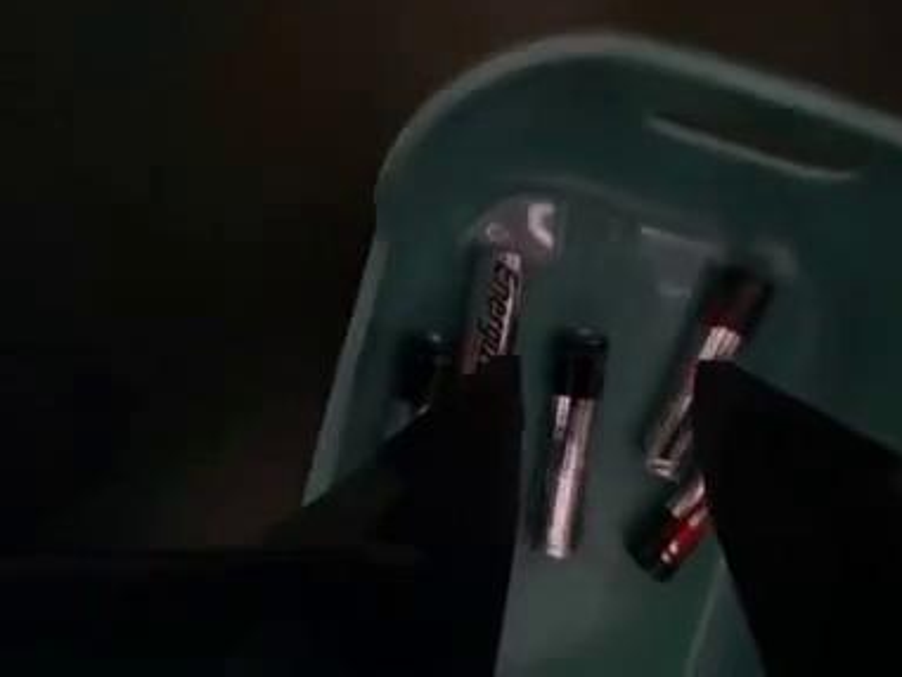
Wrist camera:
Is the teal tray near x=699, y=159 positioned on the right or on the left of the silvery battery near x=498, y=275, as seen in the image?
Right.
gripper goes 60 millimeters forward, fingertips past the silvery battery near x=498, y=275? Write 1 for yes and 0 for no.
1
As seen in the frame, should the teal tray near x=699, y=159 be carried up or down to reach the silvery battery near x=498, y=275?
Down.
